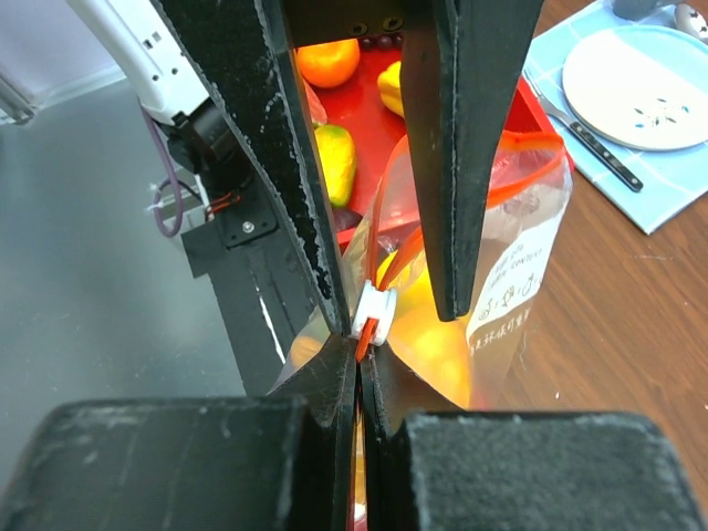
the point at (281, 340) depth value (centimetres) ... 48
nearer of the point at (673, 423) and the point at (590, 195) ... point at (673, 423)
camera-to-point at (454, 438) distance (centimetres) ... 3
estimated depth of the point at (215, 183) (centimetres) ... 53
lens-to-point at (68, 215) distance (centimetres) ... 57
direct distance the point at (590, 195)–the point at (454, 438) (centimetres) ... 56
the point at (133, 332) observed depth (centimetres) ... 50
